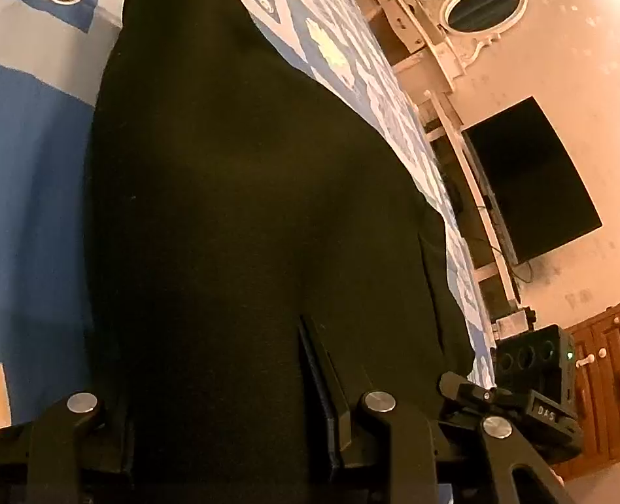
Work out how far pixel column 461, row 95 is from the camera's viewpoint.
7.8 ft
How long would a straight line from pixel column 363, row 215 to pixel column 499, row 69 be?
8.8 ft
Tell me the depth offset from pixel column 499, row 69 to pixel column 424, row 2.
1.4 ft
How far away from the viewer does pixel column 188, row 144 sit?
0.3 ft
